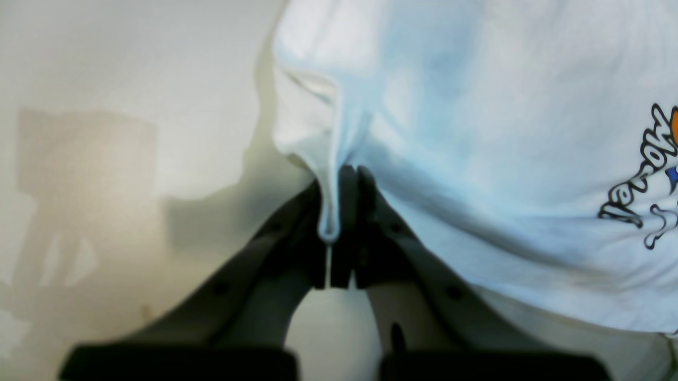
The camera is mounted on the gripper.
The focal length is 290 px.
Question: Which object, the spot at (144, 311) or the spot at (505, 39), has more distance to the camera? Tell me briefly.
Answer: I'd go with the spot at (505, 39).

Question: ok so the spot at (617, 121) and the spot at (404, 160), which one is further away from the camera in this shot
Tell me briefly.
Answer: That would be the spot at (617, 121).

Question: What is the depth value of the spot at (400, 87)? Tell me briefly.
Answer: About 145 millimetres from the camera.

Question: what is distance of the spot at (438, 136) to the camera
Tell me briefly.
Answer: The depth is 147 millimetres.

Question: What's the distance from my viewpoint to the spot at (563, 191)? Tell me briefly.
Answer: About 150 millimetres.

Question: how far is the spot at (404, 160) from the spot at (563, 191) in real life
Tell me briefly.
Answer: Straight line: 90 millimetres.

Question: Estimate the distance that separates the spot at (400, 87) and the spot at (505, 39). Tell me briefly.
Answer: They're about 62 millimetres apart.

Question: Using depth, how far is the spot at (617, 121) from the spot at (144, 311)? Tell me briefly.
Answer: Best guess: 258 millimetres.

